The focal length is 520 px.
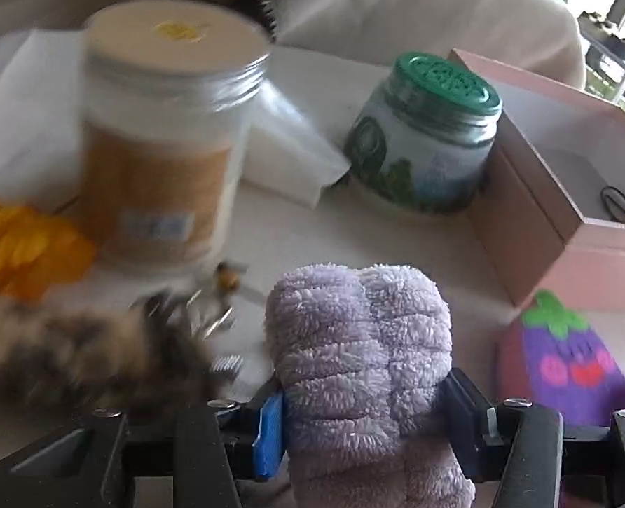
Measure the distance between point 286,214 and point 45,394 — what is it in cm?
16.1

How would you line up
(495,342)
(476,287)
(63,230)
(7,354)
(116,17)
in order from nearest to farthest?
(7,354) < (116,17) < (63,230) < (495,342) < (476,287)

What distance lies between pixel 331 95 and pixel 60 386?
295 millimetres

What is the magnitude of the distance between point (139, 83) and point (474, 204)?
219mm

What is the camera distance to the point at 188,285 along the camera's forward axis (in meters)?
0.23

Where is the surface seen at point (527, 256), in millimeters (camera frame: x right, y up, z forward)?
(115, -1, 264)

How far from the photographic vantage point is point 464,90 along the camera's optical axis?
0.27 meters

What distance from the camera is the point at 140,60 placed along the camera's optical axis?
0.16 m

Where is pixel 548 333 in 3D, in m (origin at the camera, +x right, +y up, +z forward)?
(0.105, -0.036, 0.216)

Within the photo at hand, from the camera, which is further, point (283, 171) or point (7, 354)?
point (283, 171)

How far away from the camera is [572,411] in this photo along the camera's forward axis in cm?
18.7

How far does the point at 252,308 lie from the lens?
227 mm

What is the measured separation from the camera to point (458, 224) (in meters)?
0.31

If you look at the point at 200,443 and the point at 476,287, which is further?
the point at 476,287

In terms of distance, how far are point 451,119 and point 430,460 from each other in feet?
0.61

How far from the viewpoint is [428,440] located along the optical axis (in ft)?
0.39

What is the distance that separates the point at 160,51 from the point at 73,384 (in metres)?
0.11

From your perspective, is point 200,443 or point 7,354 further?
point 7,354

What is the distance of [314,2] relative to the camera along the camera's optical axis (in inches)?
14.41

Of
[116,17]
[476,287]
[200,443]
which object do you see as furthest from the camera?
[476,287]

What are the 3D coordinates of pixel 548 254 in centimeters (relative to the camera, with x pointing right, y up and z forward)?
(12.0, 0.0, 24.8)

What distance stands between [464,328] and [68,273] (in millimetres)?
185

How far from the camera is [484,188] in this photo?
0.990 ft
